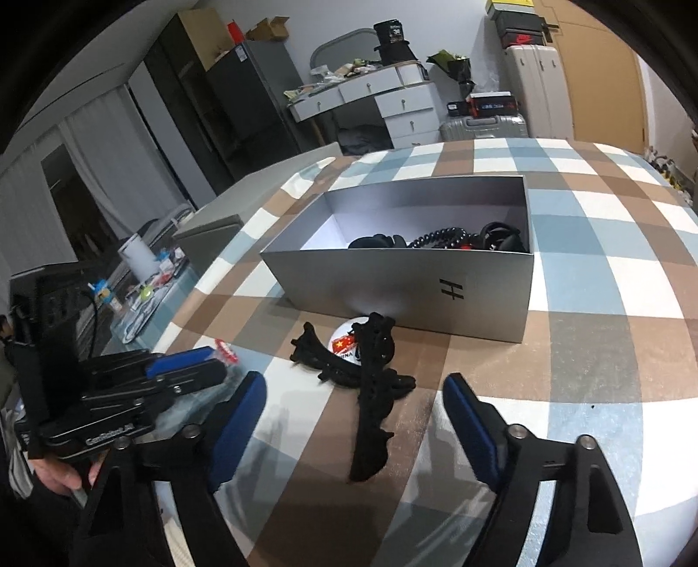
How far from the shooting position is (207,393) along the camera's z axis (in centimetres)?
20.1

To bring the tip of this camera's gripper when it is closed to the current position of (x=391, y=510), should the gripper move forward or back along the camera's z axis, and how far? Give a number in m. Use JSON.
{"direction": "back", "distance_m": 0.029}

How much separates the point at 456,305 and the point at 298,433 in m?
0.12

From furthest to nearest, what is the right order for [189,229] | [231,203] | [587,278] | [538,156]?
[189,229] → [231,203] → [538,156] → [587,278]

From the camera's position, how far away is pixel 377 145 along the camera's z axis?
5.625ft

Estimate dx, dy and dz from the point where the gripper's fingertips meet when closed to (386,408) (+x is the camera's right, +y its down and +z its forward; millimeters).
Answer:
(15, 19, 6)

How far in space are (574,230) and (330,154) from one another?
22.28 inches

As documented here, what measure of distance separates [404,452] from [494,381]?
6.2cm

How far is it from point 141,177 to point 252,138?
68.55 inches

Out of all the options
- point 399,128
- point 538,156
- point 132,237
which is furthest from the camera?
point 399,128

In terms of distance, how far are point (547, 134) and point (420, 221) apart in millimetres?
1540

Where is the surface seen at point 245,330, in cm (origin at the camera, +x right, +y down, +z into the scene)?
(-10.7, 2.6, 24.4)

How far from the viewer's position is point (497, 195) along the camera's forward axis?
169 millimetres

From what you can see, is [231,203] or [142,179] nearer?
[231,203]

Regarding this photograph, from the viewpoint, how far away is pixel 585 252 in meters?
0.16

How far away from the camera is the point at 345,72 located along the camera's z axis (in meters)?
1.29

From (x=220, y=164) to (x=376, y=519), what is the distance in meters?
2.89

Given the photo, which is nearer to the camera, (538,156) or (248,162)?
(538,156)

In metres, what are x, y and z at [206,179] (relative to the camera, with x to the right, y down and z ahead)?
(-1.624, -1.343, 2.359)

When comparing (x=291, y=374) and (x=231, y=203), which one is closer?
(x=291, y=374)

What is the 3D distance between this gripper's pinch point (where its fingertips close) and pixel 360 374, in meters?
0.02

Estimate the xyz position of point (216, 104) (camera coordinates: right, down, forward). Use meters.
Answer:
(-1.242, -1.771, 1.659)

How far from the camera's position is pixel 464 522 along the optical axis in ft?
0.28

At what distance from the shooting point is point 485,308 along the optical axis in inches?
5.21

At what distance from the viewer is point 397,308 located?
0.550ft

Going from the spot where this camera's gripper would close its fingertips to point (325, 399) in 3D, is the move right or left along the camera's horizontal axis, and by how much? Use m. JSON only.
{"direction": "left", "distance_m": 0.020}

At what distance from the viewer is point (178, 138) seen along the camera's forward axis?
1980 millimetres
